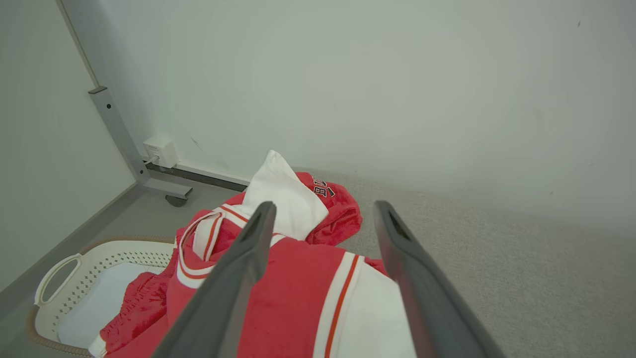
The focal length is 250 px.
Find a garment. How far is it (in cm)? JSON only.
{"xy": [298, 282], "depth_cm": 17.1}
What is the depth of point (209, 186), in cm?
85.9
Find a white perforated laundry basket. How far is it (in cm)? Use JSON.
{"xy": [54, 269], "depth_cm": 45.1}
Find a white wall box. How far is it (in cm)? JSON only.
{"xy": [160, 152], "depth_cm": 80.9}
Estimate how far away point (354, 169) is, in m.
0.674
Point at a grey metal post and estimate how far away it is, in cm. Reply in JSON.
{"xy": [116, 134], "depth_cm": 66.6}
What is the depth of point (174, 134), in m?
0.816
